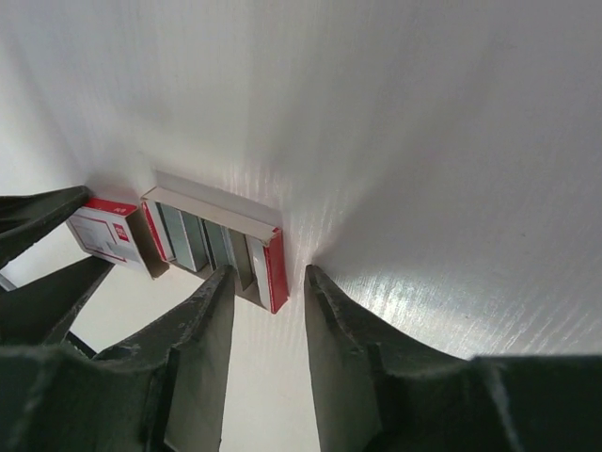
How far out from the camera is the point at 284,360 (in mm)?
200

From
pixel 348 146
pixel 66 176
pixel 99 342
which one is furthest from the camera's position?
pixel 99 342

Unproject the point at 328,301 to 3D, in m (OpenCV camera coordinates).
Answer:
(0.007, 0.019, 0.104)

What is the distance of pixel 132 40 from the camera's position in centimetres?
13.3

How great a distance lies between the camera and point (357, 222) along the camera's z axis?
125 mm

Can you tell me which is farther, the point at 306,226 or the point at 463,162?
the point at 306,226

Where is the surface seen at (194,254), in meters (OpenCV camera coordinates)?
(-0.047, 0.013, 0.174)

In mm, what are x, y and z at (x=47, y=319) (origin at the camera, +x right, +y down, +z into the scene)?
(-131, 48, 198)

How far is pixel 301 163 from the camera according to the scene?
0.405ft

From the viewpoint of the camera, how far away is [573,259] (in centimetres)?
9.6

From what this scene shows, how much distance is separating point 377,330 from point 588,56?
2.52 inches

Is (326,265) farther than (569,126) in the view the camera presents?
Yes

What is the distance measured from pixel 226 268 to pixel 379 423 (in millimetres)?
88

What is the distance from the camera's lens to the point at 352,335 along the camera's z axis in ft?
0.27

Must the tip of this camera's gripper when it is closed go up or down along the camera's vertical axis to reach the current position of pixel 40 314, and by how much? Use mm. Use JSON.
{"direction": "down", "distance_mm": 29}

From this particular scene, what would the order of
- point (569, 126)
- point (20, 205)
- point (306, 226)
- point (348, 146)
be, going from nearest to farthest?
point (569, 126) < point (348, 146) < point (306, 226) < point (20, 205)

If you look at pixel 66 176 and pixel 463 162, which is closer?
pixel 463 162

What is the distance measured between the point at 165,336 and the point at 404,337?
4.9cm

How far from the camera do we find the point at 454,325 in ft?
0.42

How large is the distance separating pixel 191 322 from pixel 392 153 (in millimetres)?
65

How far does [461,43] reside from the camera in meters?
0.08

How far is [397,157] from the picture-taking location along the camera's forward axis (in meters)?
0.10

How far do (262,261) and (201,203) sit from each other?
3.6 cm

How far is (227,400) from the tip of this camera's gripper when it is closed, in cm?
17.6

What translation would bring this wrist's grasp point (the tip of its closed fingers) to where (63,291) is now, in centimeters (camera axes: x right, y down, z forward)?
(-11.9, 1.9, 6.4)

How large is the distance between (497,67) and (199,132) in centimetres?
9.4

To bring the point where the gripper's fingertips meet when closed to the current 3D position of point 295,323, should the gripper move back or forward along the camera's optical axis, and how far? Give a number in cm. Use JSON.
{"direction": "forward", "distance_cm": 2.6}
